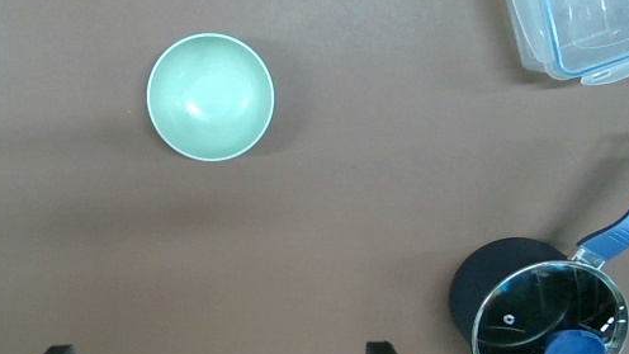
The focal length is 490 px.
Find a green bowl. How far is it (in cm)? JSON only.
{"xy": [211, 91], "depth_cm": 56.9}
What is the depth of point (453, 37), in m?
0.56
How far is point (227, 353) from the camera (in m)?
0.66
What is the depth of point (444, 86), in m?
0.57
